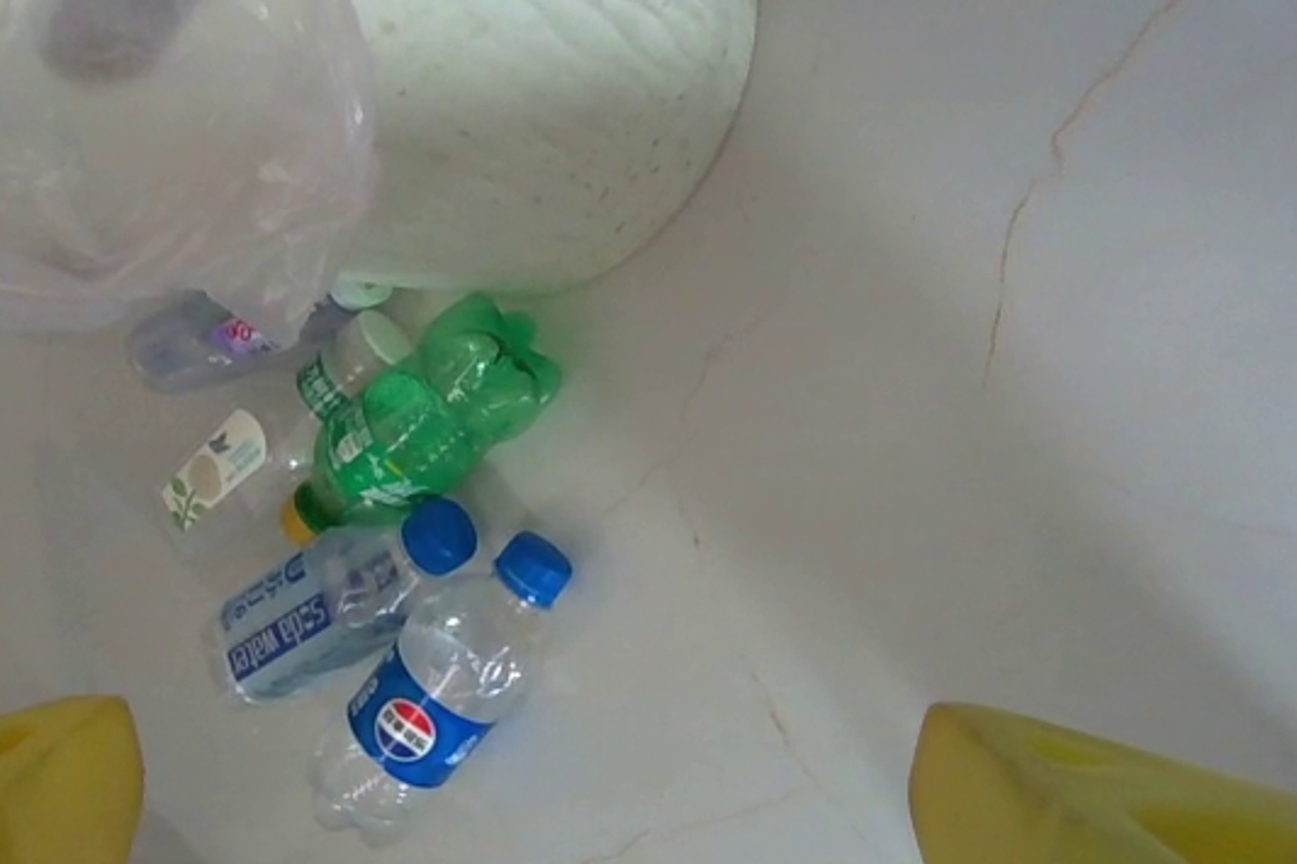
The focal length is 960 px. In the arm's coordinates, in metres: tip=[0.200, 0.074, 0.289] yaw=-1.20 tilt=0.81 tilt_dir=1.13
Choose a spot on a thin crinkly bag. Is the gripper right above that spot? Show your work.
Thin crinkly bag: at (57, 88)
Where the gripper would land: (1012, 563)
Gap right in the image ≈ -0.122 m
Gap up in the image ≈ 0.102 m
Image right, in the arm's axes = (cos(yaw), sin(yaw)) = (cos(-1.20), sin(-1.20)) = (0.362, -0.932)
Image up, in the arm's axes = (-sin(yaw), cos(yaw)) = (0.932, 0.362)
Move = gap right · image right + gap up · image up = -0.122 · (0.362, -0.932) + 0.102 · (0.932, 0.362) = (0.051, 0.151) m
New position = tip + move = (0.200, 0.074) + (0.051, 0.151) = (0.251, 0.225) m
Distance to move = √(0.051² + 0.151²) = 0.159 m
Lined up (within 0.02 m)? 0.159 ≥ 0.02, so no
